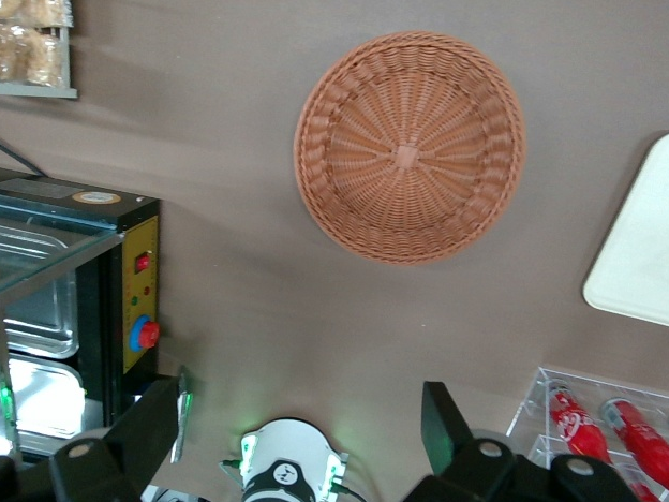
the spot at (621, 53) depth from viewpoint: 521 mm.
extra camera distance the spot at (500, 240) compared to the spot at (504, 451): 512 mm.
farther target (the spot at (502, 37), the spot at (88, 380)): The spot at (88, 380).
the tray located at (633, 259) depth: 603 mm.
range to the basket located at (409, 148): 569 mm.
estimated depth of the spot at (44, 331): 626 mm.
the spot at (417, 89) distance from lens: 545 mm.
